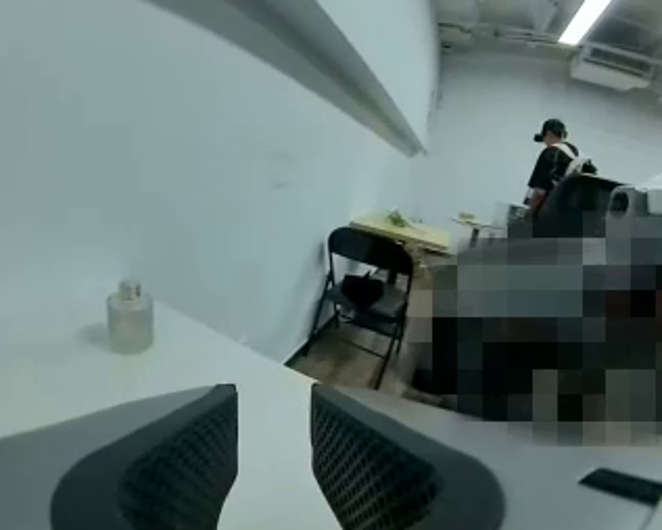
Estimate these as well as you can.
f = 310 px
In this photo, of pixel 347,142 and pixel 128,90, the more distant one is pixel 347,142.
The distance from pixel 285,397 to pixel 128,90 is 59.7 cm.
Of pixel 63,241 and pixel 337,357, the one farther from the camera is pixel 337,357.
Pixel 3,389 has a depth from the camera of 25.1 cm.
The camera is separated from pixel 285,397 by 41.3 cm.
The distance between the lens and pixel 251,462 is 31.1 cm.
